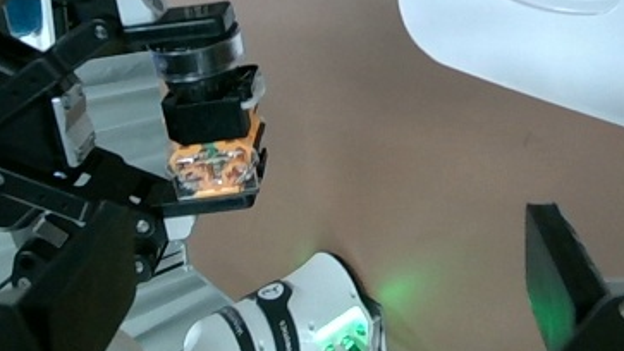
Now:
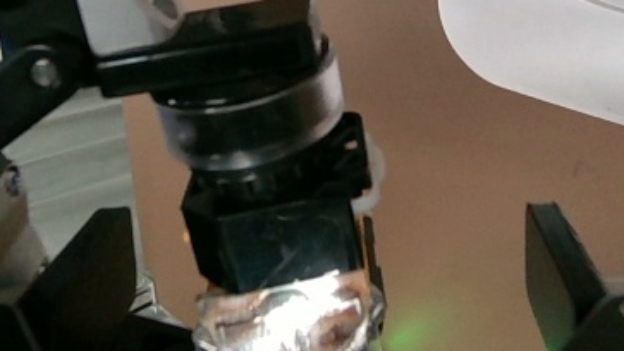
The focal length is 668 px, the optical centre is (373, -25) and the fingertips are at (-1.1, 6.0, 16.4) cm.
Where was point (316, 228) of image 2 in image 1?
[223, 115]
